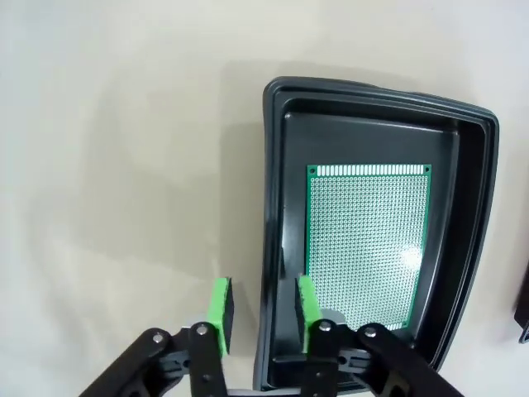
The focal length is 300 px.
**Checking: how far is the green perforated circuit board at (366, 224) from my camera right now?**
17 cm

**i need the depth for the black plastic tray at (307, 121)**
16 cm

